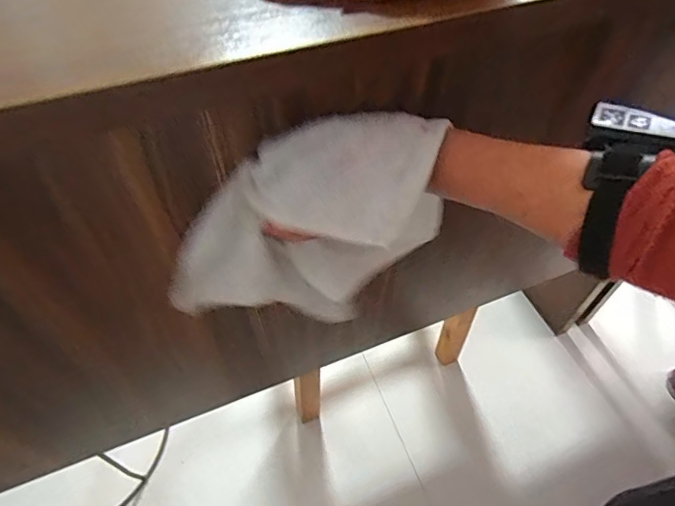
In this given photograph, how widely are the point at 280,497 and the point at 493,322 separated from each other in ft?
1.851

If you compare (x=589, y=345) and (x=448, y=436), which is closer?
(x=448, y=436)

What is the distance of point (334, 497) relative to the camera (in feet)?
2.959

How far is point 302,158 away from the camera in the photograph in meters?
0.336

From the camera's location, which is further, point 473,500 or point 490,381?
point 490,381

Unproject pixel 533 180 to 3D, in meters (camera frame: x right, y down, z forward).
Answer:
(0.128, -0.047, 0.318)

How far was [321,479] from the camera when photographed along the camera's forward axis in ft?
2.987

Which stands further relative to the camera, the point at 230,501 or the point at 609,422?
the point at 609,422

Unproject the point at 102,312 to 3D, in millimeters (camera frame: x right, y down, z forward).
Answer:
(-214, 54, 450)

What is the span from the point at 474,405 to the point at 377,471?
0.240 metres

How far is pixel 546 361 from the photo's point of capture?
1.044 m

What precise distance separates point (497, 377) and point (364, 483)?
0.353 meters

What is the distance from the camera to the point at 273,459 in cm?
90.7

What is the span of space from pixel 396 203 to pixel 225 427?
715mm

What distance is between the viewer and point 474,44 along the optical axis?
35.9 centimetres

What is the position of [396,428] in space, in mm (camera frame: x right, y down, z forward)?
(117, 346, 962)

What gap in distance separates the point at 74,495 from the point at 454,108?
0.866 m

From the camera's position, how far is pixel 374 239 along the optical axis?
345 mm

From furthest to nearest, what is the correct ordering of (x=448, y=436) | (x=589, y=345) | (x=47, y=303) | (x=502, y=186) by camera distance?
(x=589, y=345) > (x=448, y=436) > (x=47, y=303) > (x=502, y=186)

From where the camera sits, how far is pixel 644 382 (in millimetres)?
1003

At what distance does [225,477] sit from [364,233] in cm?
71.2

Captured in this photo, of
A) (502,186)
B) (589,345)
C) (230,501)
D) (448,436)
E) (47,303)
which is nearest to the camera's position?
(502,186)

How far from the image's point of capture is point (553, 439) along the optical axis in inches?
37.79
